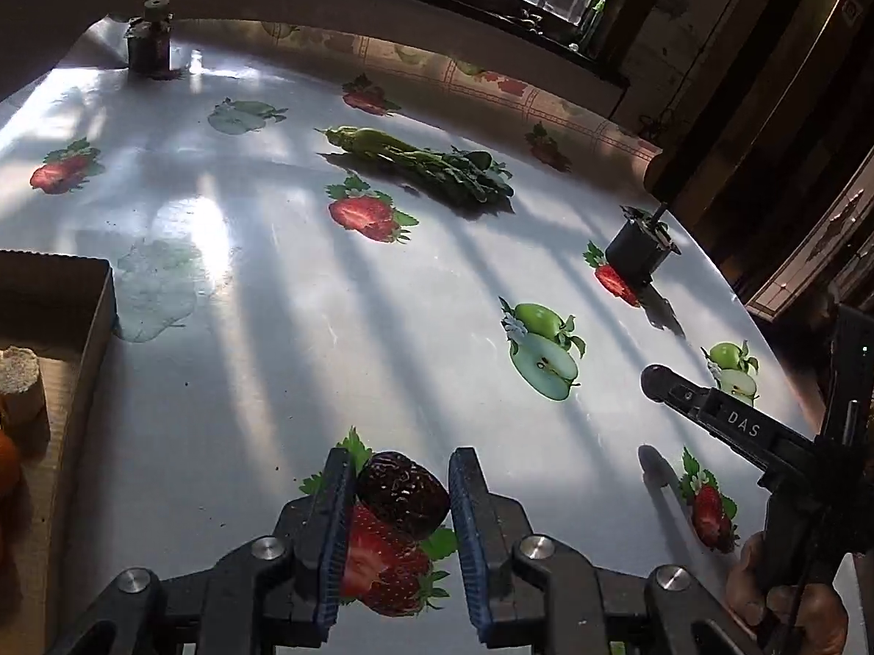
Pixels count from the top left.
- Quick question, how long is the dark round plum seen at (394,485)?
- 2.6 cm
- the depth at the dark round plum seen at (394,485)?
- 11.7 cm
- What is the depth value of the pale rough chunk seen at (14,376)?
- 15.3 cm
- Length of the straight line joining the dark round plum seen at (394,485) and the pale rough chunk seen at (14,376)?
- 18.4 cm
